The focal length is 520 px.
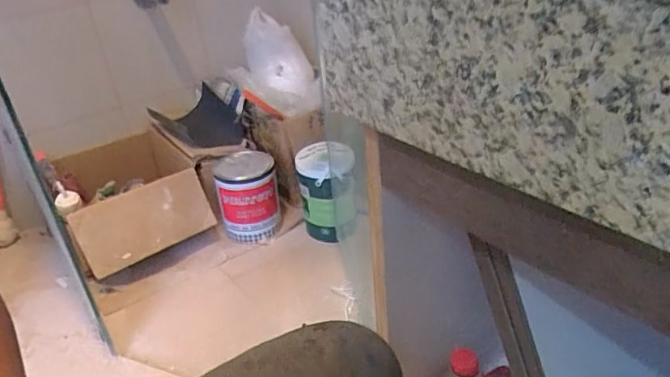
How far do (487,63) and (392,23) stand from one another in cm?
7.8

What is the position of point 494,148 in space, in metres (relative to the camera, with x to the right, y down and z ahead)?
(0.096, -0.024, 0.314)

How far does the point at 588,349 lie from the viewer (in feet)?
1.756

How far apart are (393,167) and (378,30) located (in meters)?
0.133

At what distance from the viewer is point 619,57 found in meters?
0.238

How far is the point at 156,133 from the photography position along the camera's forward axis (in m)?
1.445

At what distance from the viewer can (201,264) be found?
1296 millimetres

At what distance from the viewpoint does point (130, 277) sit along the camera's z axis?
1.268m

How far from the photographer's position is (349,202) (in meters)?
1.286

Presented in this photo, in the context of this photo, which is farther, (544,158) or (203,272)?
(203,272)

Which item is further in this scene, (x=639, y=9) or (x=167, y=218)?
(x=167, y=218)

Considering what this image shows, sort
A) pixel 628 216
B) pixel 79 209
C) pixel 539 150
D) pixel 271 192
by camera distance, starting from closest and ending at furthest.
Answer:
pixel 628 216 < pixel 539 150 < pixel 79 209 < pixel 271 192

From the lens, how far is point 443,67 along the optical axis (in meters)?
0.321

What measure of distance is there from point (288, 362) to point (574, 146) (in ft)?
0.863

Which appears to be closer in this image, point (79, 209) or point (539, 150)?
point (539, 150)

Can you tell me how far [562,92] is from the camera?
10.45 inches

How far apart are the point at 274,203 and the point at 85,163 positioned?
0.575 meters

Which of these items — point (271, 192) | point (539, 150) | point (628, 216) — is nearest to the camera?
point (628, 216)

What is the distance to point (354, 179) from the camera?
1.252 m

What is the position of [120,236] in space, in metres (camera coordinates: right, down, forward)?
(-0.516, 0.116, 1.235)

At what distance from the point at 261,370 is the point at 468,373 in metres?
0.278

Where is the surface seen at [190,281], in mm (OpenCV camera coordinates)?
(-355, 227, 1264)

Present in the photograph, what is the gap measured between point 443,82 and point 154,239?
3.566 ft
